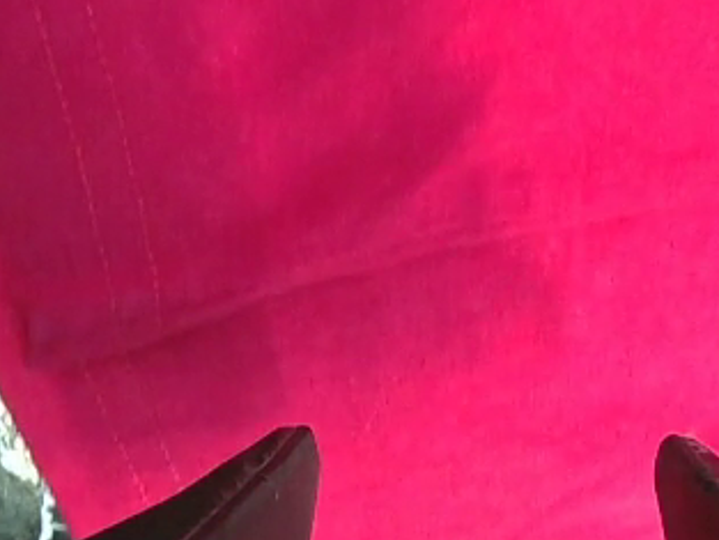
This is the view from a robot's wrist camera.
Is the spot at pixel column 453, row 430 less than 3in away from where the picture was taken?
1) No
2) Yes
1)
Of the spot at pixel column 557, row 417 and the spot at pixel column 251, row 286, which has the smaller depth?
1) the spot at pixel column 557, row 417
2) the spot at pixel column 251, row 286
2)
What's the length of the vector from the spot at pixel column 375, row 65 to the spot at pixel column 453, row 430?
1) 5.3in
2) 2.8in
2)
Where along the depth axis is the spot at pixel column 575, row 143, counting from the camera?
1) 10.7in
2) 6.0in
2)
the spot at pixel column 375, row 65 further from lens than the spot at pixel column 605, row 403
1) Yes
2) No
2)
Tell me how far into the scene the spot at pixel column 506, row 203 sits, measured from the camera.
1) 8.6in
2) 6.1in
2)
